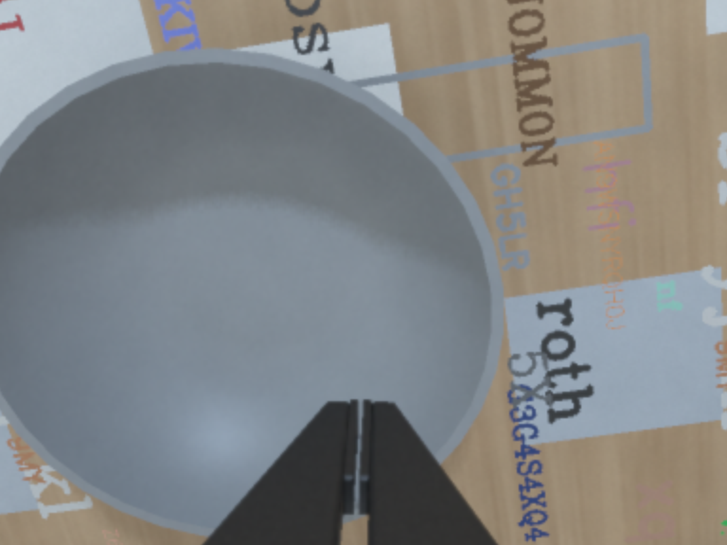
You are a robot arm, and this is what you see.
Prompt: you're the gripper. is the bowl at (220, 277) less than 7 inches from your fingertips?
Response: Yes.

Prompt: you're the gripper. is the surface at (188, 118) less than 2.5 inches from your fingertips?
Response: No.

